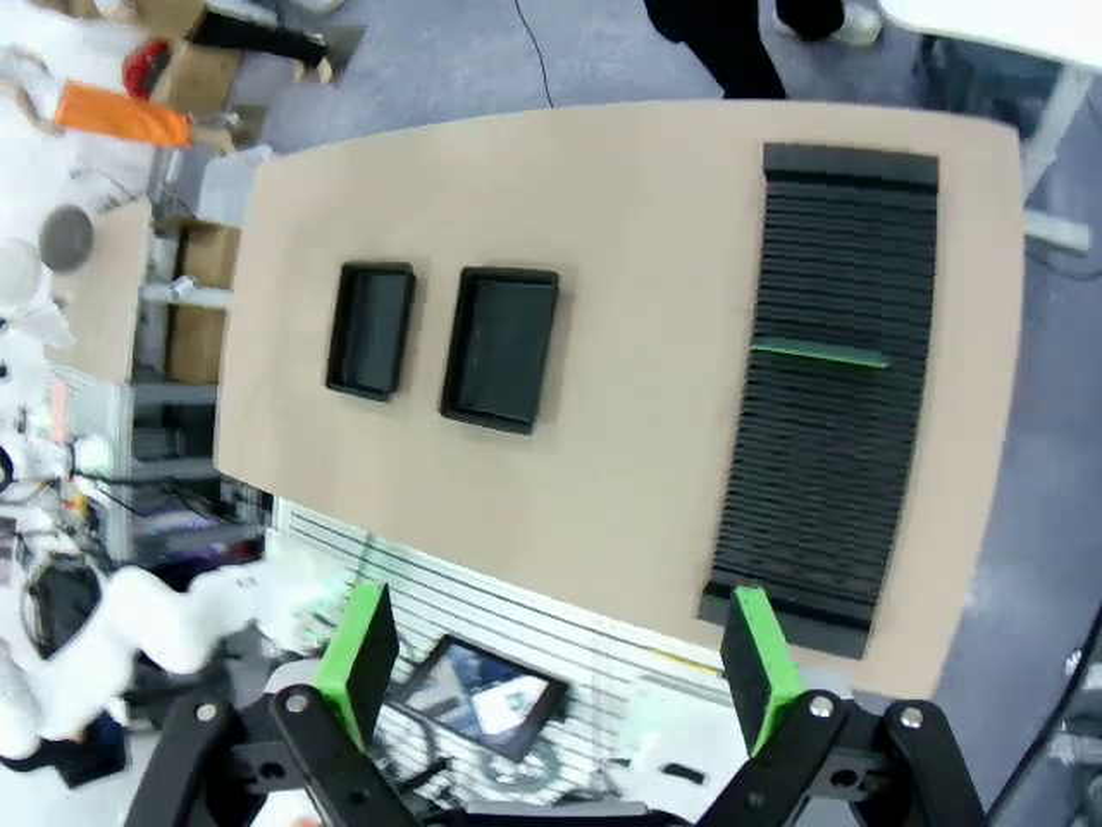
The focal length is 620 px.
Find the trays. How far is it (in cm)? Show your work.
Pixel: (372, 326)
Endpoints: (361, 394), (380, 263)
Size in pixels = √((380 - 361)² + (394 - 263)²) = 132 px
Physical size ≈ 18.8 cm
Distance = focal length · physical size / size in pixels = 620 · 18.8 / 132 = 88.3 cm
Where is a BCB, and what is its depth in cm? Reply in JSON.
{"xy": [820, 355], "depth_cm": 54.1}
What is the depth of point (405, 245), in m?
0.822
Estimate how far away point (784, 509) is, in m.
0.573
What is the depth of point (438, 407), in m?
0.800
